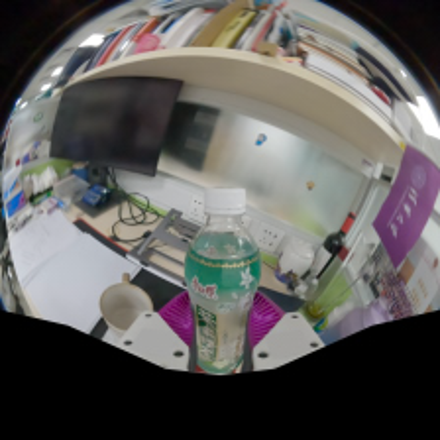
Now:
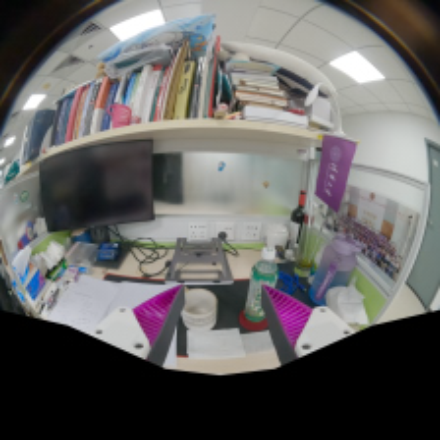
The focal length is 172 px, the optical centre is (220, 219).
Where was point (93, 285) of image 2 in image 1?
[59, 225]
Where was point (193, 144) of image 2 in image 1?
[233, 101]
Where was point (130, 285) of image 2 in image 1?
[91, 241]
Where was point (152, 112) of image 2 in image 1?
[185, 46]
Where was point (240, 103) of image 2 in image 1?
[304, 54]
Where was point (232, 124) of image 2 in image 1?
[285, 67]
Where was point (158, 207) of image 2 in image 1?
[167, 164]
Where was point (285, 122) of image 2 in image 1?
[363, 100]
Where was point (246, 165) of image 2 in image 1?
[293, 151]
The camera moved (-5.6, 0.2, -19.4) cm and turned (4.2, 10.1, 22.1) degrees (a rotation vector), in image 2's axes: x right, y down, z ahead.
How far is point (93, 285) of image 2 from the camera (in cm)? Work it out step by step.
Match in image 1: (59, 225)
Lens distortion: too large to triangulate
Depth by eye ≈ 44.0 cm
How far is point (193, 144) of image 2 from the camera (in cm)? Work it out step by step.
Match in image 1: (233, 101)
Lens distortion: too large to triangulate
Depth by eye ≈ 61.6 cm
